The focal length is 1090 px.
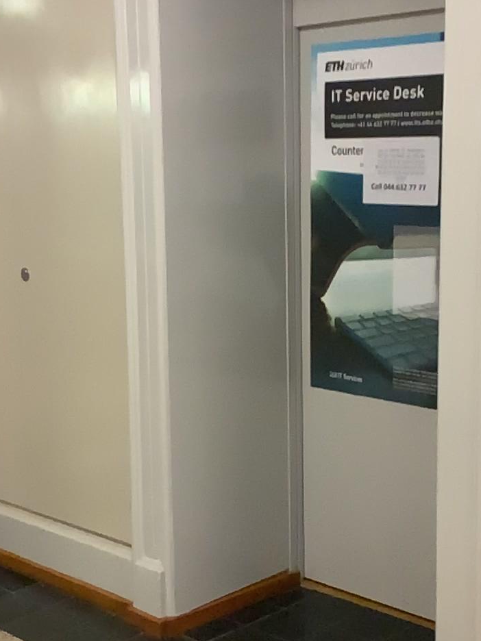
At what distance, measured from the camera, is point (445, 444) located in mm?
2712

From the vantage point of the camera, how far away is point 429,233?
3.45 meters

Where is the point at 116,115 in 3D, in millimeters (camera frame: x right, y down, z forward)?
(-389, -645, 3429)

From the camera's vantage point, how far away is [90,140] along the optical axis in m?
3.56

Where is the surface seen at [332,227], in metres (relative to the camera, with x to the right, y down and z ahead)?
(0.31, -0.32, 3.74)

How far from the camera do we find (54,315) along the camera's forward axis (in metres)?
3.82

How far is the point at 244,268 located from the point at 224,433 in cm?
56

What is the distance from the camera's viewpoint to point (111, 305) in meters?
3.57

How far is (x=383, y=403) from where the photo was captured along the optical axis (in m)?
3.64

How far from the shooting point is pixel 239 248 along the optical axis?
12.0 feet

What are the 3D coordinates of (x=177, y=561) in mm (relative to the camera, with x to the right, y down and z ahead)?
(-204, 789, 3568)

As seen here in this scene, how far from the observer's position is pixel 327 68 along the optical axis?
12.0ft

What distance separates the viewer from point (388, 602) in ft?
12.3
